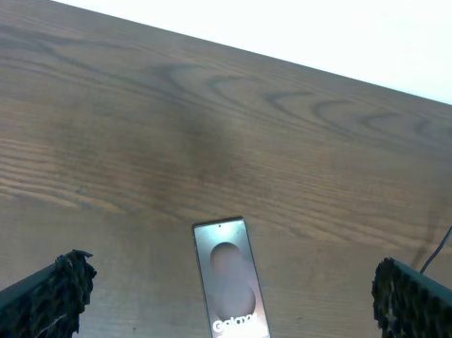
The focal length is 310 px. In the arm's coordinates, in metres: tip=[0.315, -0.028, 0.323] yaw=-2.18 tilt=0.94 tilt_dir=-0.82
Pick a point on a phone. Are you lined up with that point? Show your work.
Phone: at (225, 257)
Going straight down, the gripper lands at: (157, 307)
Error right in the image ≈ 0.084 m
Error up in the image ≈ 0.066 m
Image right, in the arm's axes = (cos(yaw), sin(yaw)) = (cos(-2.18), sin(-2.18)) = (-0.572, -0.820)
Image up, in the arm's axes = (-sin(yaw), cos(yaw)) = (0.820, -0.572)
Move = error right × image right + error up × image up = 0.084 × (-0.572, -0.820) + 0.066 × (0.820, -0.572) = (0.006, -0.107) m
Target = tip + move = (0.315, -0.028) + (0.006, -0.107) = (0.321, -0.135) m
Distance to move = √(0.006² + (-0.107)²) = 0.107 m
Lined up (within 0.02 m)? 0.107 ≥ 0.02, so no
